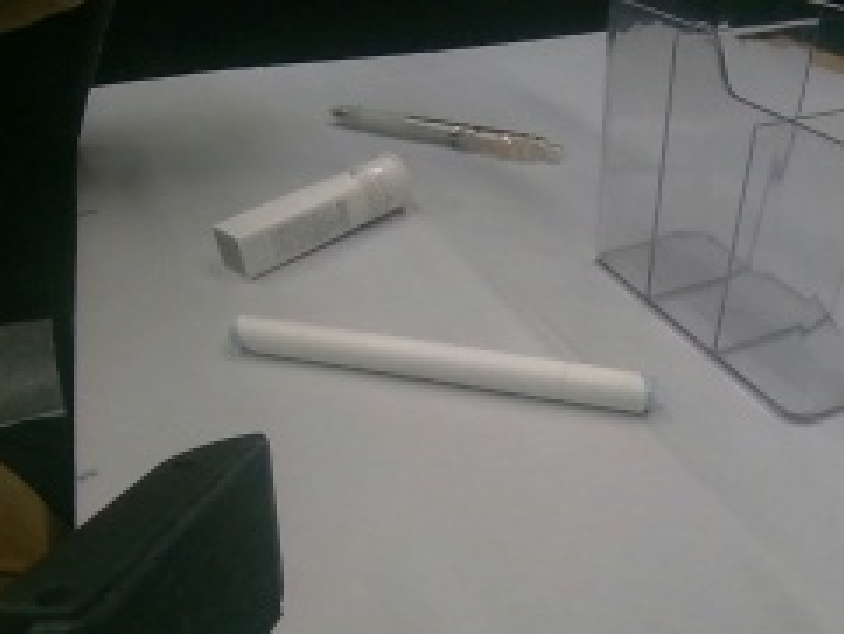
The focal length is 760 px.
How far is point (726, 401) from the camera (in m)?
0.250
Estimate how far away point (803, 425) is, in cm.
24.1
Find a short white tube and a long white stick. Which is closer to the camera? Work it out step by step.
Short white tube: pixel (309, 211), depth ≈ 31.7 cm
Long white stick: pixel (443, 366), depth ≈ 25.0 cm
Depths: 25.0 < 31.7
Closer to the camera: long white stick
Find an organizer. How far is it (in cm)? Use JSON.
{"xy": [810, 208], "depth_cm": 20.6}
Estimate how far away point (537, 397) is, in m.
0.250
